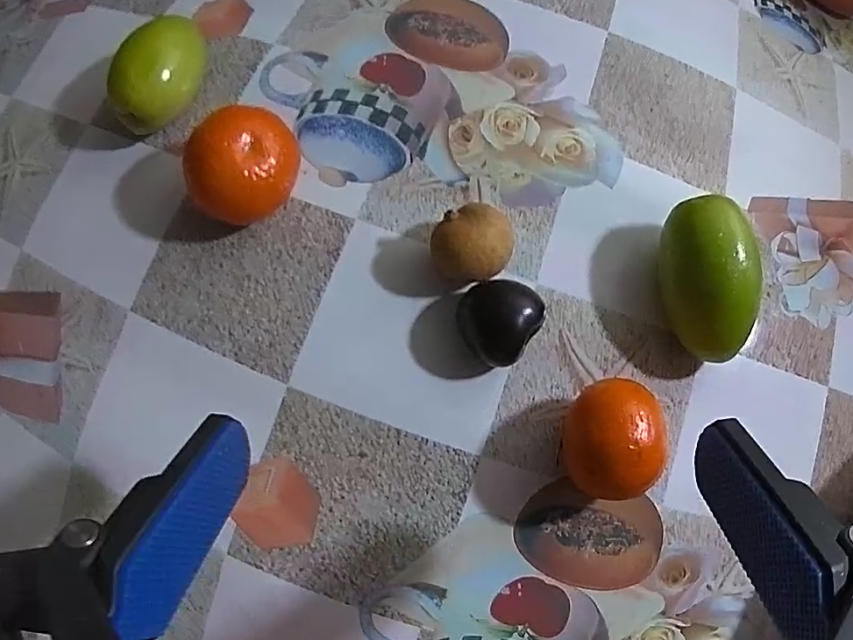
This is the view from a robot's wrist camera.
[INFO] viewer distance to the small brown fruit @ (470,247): 164 mm
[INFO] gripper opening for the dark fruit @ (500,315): 24 mm
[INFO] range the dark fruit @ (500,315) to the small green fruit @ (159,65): 150 mm
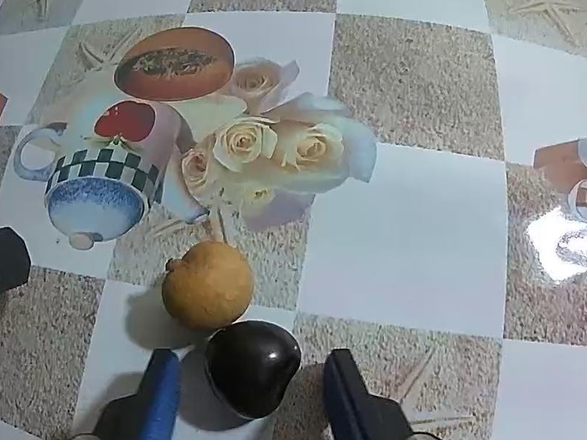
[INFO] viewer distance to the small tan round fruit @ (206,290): 121 mm
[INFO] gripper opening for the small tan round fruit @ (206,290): 26 mm
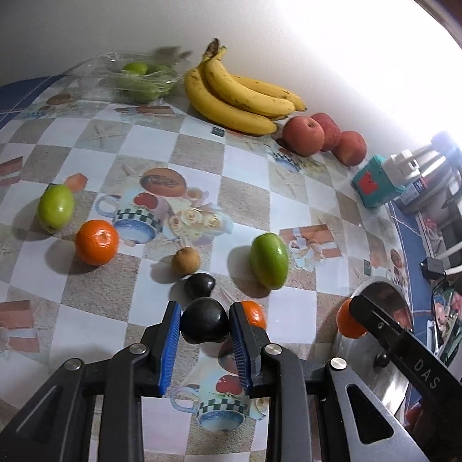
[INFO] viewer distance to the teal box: 304 mm
